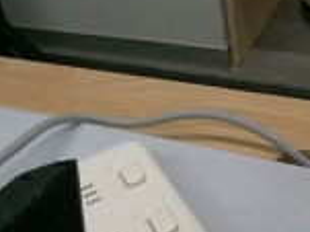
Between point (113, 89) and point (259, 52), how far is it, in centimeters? 131.3
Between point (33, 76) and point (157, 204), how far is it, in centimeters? 28.4
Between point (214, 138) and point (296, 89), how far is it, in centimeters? 115.9
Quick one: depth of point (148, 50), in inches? 65.7
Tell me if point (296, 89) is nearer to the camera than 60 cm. No.
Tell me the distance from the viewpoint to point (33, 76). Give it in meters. 0.478
